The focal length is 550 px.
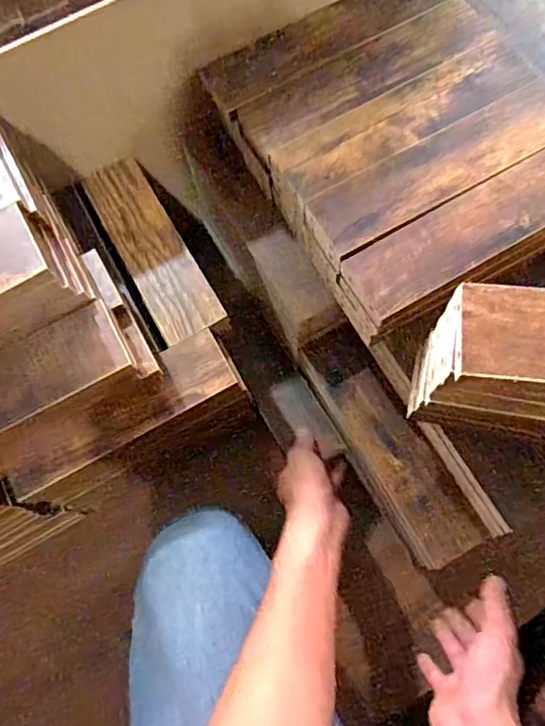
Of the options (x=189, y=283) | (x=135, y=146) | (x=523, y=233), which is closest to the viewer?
(x=523, y=233)

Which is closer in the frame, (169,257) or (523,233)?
(523,233)

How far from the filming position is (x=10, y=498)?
49.9cm

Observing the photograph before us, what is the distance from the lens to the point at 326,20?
542 millimetres

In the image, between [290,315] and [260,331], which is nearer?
[290,315]

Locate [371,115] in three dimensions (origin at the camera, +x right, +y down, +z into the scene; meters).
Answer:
(0.090, -0.226, 0.507)

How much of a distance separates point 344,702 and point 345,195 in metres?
0.52

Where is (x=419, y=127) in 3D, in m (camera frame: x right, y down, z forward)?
(0.133, -0.213, 0.500)

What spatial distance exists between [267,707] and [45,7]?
0.80m

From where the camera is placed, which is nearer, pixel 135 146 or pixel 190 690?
pixel 190 690

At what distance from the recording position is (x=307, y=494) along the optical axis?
1.688 feet

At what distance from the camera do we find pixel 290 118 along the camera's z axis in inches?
20.02

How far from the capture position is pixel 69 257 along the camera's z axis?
17.26 inches

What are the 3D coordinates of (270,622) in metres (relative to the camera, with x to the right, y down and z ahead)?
(-0.002, 0.190, 0.406)

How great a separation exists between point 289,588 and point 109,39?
1.740 feet

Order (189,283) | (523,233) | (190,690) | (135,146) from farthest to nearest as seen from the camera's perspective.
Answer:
(135,146)
(189,283)
(523,233)
(190,690)

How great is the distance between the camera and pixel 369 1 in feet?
1.79

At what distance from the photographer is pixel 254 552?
0.49m

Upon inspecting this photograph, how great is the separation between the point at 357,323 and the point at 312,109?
0.20m

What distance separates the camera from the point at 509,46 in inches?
20.35

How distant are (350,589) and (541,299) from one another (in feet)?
1.40

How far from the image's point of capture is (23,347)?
41.1cm

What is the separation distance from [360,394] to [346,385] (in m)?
0.02
